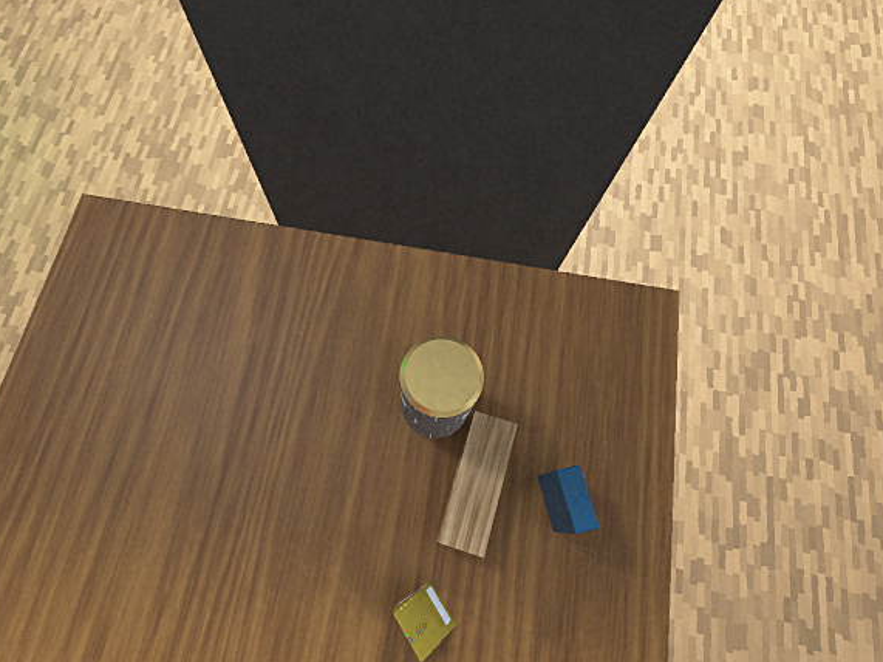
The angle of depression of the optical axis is 71 degrees.
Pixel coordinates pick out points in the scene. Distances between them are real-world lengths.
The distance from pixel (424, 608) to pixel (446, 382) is 0.203m.
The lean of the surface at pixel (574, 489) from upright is 90 degrees.
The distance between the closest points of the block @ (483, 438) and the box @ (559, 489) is 0.034m.
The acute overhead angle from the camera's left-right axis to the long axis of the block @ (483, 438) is 74 degrees.
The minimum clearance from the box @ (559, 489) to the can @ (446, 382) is 0.085m.
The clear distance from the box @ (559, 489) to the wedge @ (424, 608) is 0.118m.
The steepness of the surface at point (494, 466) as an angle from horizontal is 0 degrees.
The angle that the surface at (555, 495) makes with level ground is 89 degrees.
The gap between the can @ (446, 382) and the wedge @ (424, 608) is 0.127m.
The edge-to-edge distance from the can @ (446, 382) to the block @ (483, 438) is 0.005m.
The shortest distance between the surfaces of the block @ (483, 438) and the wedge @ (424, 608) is 0.034m.
